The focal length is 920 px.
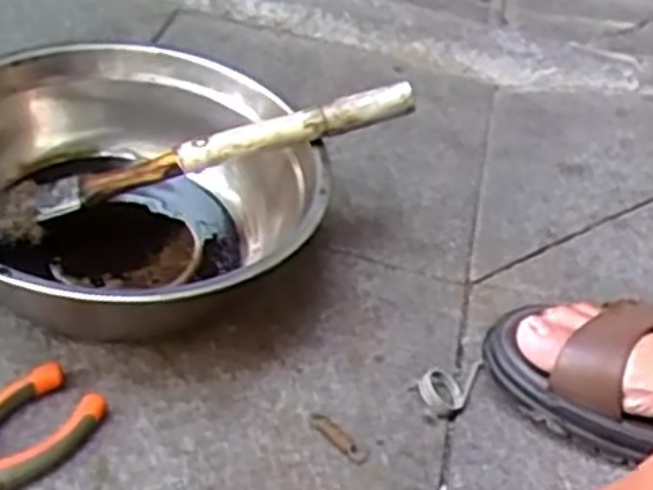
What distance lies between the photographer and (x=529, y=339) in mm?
537

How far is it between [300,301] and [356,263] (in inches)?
2.26

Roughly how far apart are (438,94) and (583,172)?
0.143 meters

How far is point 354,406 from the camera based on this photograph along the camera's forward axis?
53.8cm

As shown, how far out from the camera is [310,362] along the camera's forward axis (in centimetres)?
55.6

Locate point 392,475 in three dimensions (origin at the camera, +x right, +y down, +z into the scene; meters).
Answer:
(0.036, 0.126, 0.505)

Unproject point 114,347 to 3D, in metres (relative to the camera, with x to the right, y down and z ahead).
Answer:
(-0.124, 0.060, 0.532)

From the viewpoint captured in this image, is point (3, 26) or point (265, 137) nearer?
point (265, 137)

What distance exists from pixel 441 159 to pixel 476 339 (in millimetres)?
196

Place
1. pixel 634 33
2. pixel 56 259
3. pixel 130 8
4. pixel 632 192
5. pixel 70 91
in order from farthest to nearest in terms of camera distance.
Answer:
pixel 634 33 > pixel 130 8 > pixel 632 192 > pixel 70 91 > pixel 56 259

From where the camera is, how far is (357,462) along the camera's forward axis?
1.658 ft

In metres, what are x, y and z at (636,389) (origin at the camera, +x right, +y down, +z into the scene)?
(0.167, 0.078, 0.503)

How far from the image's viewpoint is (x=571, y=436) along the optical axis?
0.525 m

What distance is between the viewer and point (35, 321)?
53.5 cm

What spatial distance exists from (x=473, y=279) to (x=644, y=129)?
10.44 inches

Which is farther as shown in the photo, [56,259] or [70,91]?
[70,91]

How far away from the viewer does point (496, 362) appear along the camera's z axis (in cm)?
54.2

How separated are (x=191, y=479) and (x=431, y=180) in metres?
0.326

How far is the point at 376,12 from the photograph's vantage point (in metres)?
0.845

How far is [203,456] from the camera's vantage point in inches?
19.39

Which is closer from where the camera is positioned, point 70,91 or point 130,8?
point 70,91

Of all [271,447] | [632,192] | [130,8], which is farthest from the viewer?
[130,8]

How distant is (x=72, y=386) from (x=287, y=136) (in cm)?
20.0
